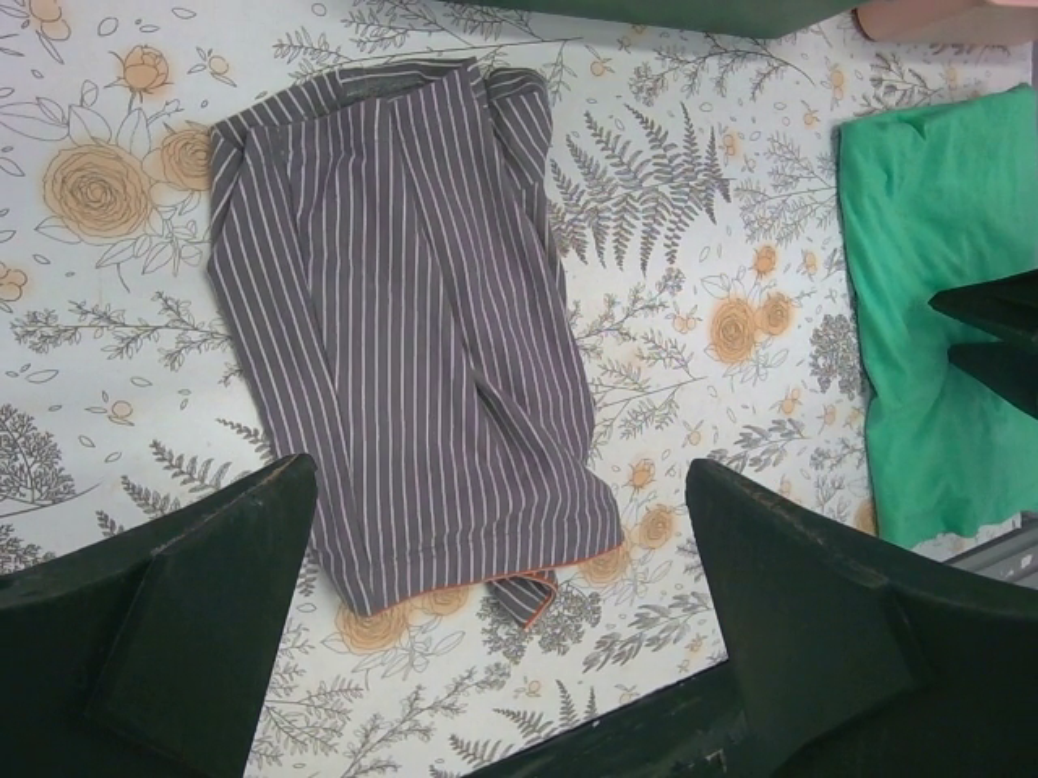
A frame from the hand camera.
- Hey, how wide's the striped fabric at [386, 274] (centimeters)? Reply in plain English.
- Approximately 16 cm.
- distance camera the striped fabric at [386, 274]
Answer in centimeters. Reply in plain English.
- Depth: 31 cm.
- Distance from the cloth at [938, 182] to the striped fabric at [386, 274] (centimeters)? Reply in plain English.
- They're about 44 cm apart.
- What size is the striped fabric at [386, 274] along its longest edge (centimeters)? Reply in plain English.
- I make the striped fabric at [386, 274] about 26 cm.
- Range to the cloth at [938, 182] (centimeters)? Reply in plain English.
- Looks like 49 cm.
